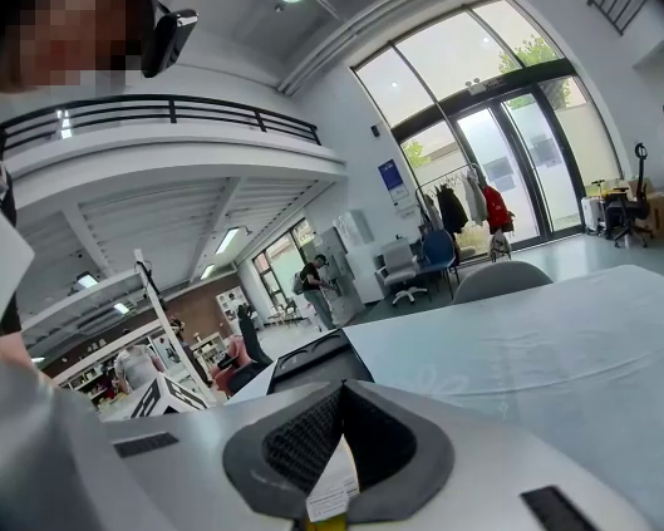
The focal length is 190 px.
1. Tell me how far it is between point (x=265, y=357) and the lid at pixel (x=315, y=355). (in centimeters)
Looks like 200.7 cm.
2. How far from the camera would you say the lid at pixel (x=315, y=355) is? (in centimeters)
Somewhere near 40.0 cm.
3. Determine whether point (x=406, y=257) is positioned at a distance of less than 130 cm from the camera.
no
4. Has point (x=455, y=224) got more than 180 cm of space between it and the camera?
yes
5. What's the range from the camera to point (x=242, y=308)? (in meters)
Roughly 2.080 m from the viewpoint.
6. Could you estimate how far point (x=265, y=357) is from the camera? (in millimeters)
2037 mm, roughly.
